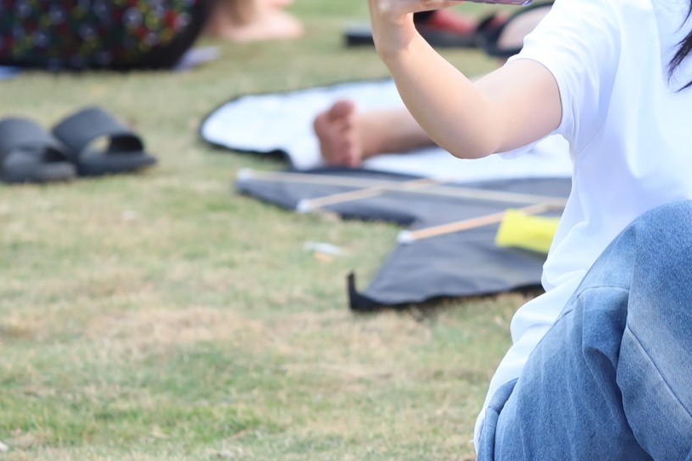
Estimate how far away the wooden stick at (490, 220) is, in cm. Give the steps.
Endpoints: (397, 238), (563, 204)
True size ≈ 34.1 cm
Size in pixels = √((563 − 397)² + (238 − 204)²) = 169 px
Focal length ≈ 3710 px
Depth = focal length × true size / size in pixels = 3710 × 34.1 / 169 = 748.6 cm
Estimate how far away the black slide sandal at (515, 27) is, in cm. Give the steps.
Endpoints: (477, 23), (552, 5)
True size ≈ 18.9 cm
Size in pixels = √((552 − 477)² + (23 − 5)²) = 77 px
Depth = focal length × true size / size in pixels = 3710 × 18.9 / 77 = 910.6 cm
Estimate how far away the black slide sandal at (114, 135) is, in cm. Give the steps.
Endpoints: (81, 109), (122, 173)
True size ≈ 16.6 cm
Size in pixels = √((122 − 81)² + (173 − 109)²) = 76 px
Depth = focal length × true size / size in pixels = 3710 × 16.6 / 76 = 810.3 cm
